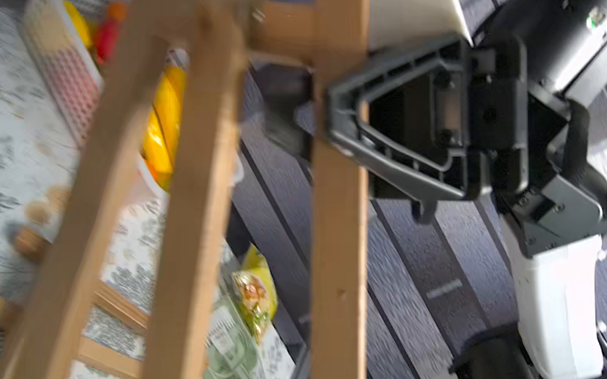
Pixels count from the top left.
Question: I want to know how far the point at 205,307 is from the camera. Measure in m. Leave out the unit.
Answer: 0.152

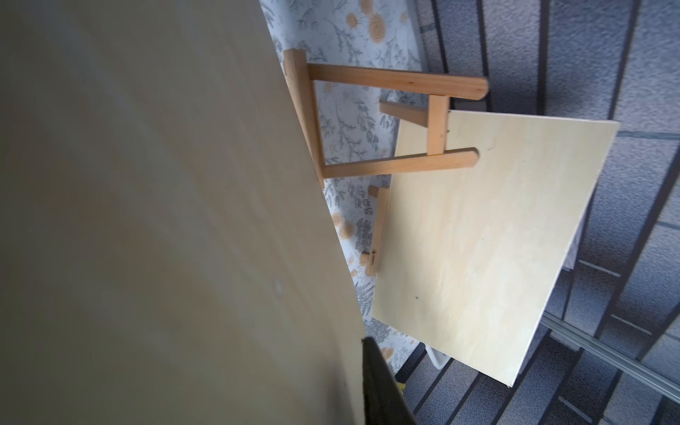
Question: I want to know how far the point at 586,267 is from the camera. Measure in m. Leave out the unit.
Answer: 0.601

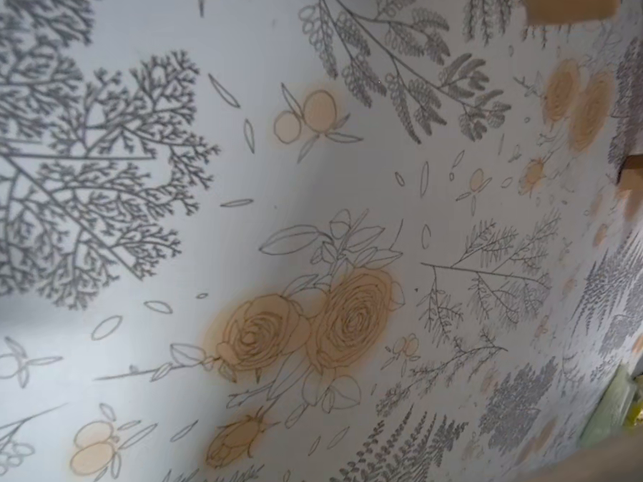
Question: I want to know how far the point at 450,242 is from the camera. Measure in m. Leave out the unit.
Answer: 0.204

